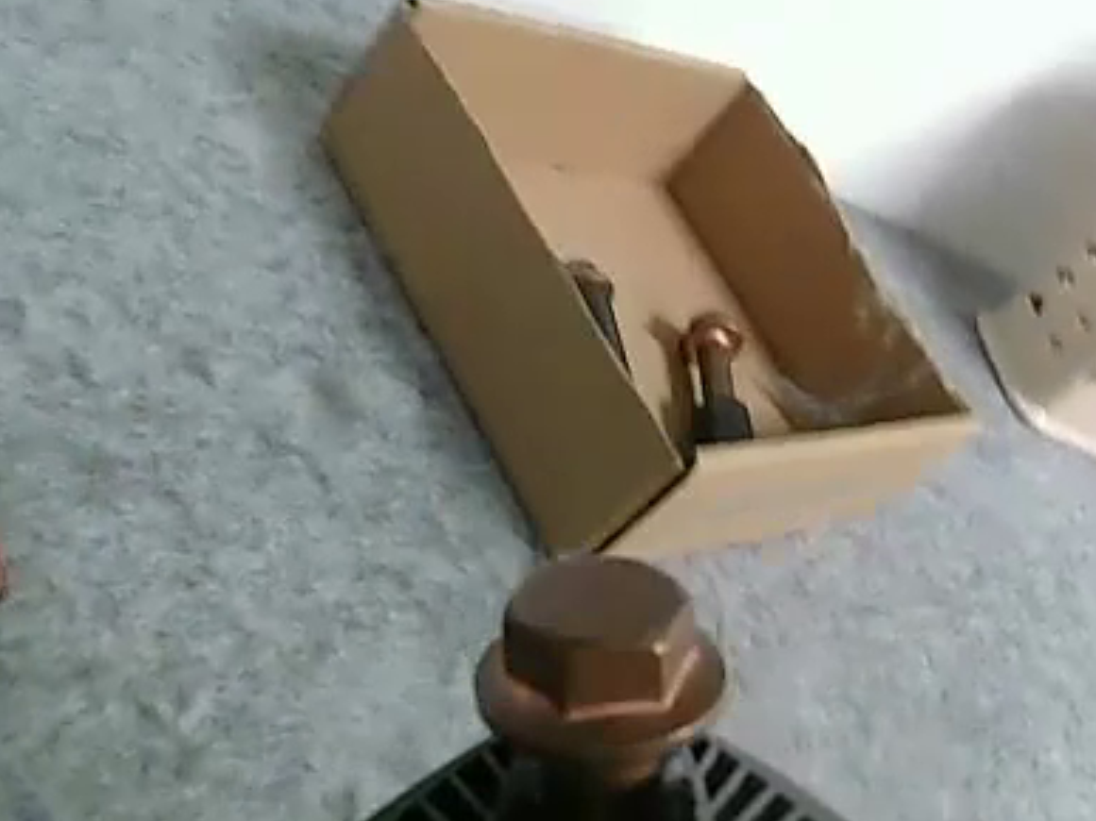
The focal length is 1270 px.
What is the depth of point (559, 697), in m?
0.112
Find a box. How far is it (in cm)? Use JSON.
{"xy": [463, 148], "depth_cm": 32.6}
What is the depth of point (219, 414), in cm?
28.7
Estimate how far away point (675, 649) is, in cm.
11.1
